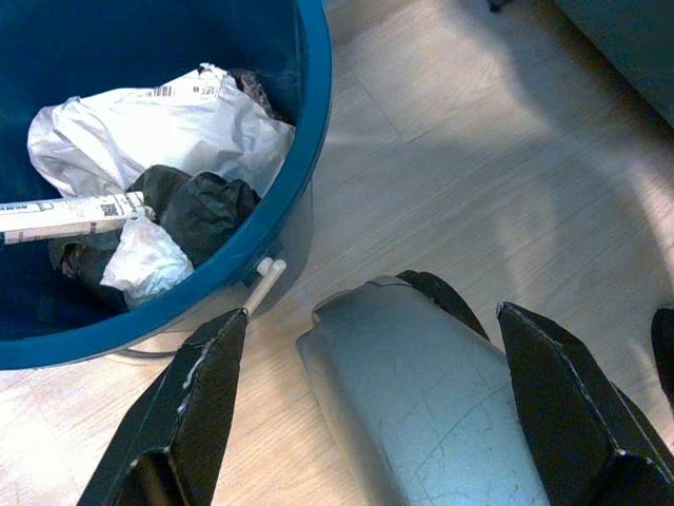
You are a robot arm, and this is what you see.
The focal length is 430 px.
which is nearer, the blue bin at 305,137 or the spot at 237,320 spot at 237,320
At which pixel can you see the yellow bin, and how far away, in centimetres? Yellow bin not visible
